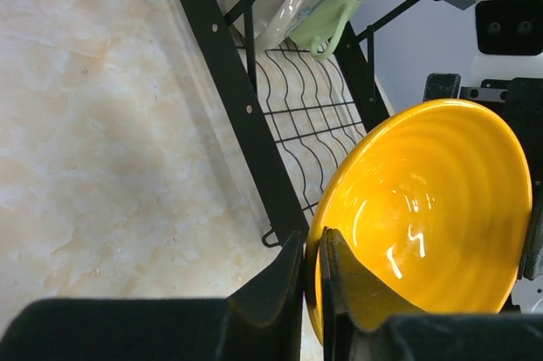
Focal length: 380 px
With pixel x increasing to the right, is the yellow-orange bowl at pixel column 425, row 204's x-coordinate minus the image centre's x positive or negative?
Options: negative | positive
positive
Suppose the picture is shown in a mirror. Does the yellow-orange bowl at pixel column 425, row 204 then appear on the left?
Options: yes | no
yes
